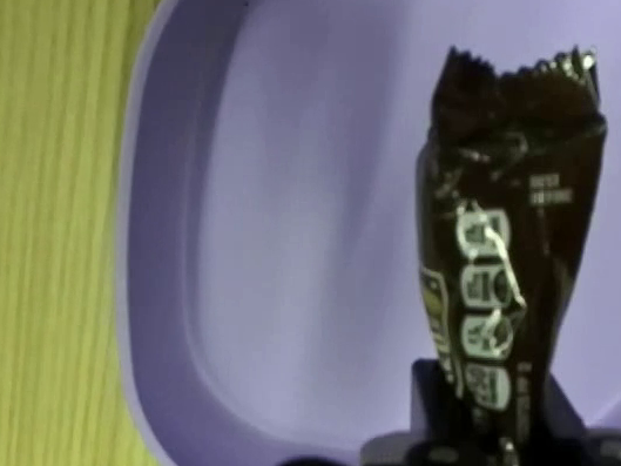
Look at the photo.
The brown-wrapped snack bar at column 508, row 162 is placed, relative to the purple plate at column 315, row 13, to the right in this shot.
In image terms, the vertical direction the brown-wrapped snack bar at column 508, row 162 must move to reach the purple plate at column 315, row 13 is up.
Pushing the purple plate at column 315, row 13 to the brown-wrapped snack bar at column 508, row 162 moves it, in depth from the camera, closer
